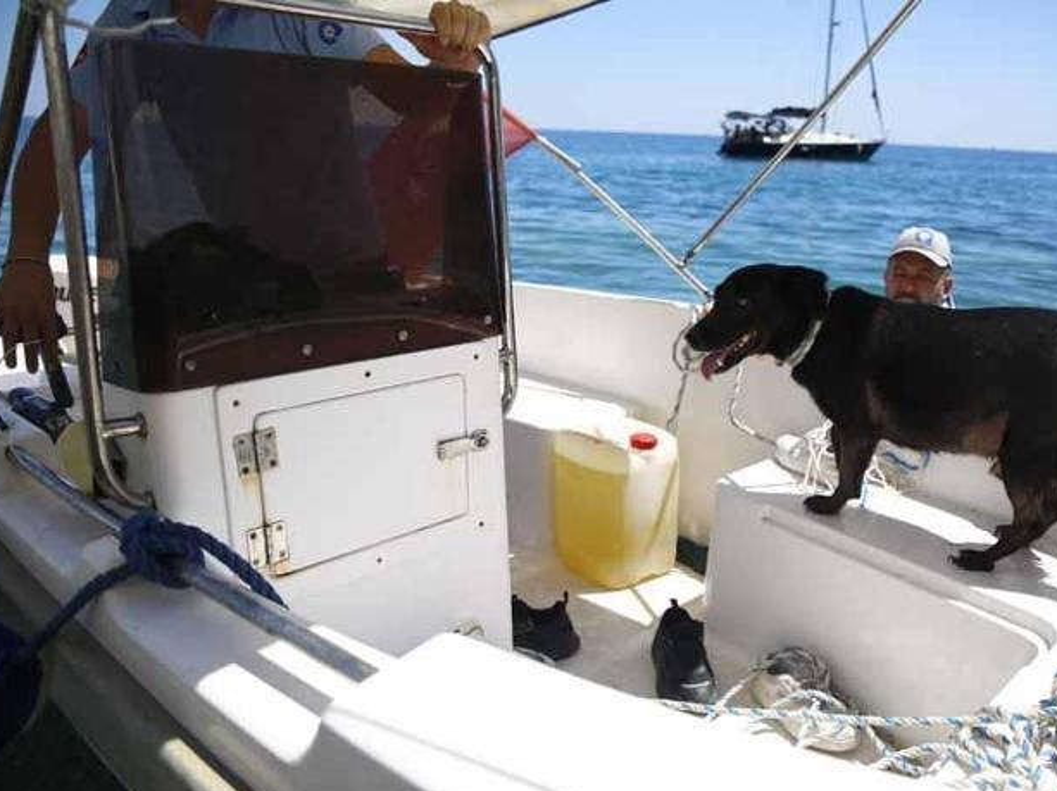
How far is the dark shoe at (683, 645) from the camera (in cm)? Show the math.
Edge pixels: (674, 599), (687, 702)
True size across the view ≈ 30.6 cm
Apparent size = √((687 − 674)² + (702 − 599)²) = 104 px
Focal length ≈ 780 px
Depth = focal length × true size ÷ apparent size = 780 × 30.6 ÷ 104 = 229.5 cm
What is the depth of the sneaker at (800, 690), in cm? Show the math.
Edge pixels: (779, 647), (834, 754)
True size across the view ≈ 34.1 cm
Apparent size = √((834 − 779)² + (754 − 647)²) = 120 px
Depth = focal length × true size ÷ apparent size = 780 × 34.1 ÷ 120 = 221.7 cm
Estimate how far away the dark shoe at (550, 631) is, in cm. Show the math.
Edge pixels: (564, 591), (564, 661)
True size across the view ≈ 21.9 cm
Apparent size = 661 − 591 = 70 px
Depth = focal length × true size ÷ apparent size = 780 × 21.9 ÷ 70 = 244.0 cm
